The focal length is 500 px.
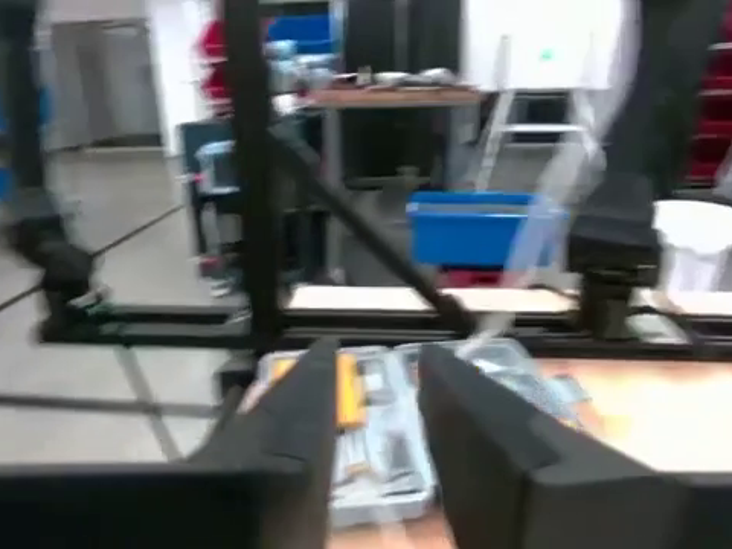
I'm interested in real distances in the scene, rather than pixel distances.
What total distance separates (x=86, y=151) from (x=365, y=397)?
5841mm

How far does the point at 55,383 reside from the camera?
1.734 metres

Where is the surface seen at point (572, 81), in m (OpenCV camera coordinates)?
(1.720, -1.615, 4.234)

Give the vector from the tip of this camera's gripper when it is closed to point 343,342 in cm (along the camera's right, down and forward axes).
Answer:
(-2.8, 5.3, 41.3)

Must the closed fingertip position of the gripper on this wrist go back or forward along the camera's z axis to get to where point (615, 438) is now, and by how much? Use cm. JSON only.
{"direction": "forward", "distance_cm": 29.6}

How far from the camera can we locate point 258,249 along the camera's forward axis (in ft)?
1.614

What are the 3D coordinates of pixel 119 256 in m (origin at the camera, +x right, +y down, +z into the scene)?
(-1.559, -0.111, 3.014)

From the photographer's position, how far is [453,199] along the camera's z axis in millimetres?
2124

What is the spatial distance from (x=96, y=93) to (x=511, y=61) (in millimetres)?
4098

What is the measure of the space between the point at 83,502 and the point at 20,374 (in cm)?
222.7

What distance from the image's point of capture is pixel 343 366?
1.538 ft

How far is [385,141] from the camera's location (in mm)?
3223

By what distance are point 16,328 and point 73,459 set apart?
1.101 m

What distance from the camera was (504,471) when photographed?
6.5 cm

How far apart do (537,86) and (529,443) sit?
4.674m

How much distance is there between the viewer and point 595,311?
51.7 cm

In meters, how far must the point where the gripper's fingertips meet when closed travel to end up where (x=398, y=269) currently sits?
0.386

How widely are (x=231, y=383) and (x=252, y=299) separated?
0.088 m

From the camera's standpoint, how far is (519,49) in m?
4.111

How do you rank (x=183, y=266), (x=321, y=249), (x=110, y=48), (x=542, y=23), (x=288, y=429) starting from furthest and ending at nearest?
(x=110, y=48)
(x=542, y=23)
(x=183, y=266)
(x=321, y=249)
(x=288, y=429)

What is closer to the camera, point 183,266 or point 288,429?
point 288,429

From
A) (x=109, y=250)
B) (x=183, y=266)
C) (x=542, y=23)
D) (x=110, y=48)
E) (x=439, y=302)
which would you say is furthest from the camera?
(x=110, y=48)

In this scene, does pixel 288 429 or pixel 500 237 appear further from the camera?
pixel 500 237

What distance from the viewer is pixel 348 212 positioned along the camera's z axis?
0.480 meters

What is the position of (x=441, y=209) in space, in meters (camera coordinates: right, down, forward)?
(0.292, -0.254, 1.966)

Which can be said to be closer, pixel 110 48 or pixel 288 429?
pixel 288 429

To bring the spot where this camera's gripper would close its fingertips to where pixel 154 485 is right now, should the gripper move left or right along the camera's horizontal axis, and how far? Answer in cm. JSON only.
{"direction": "left", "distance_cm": 1.8}
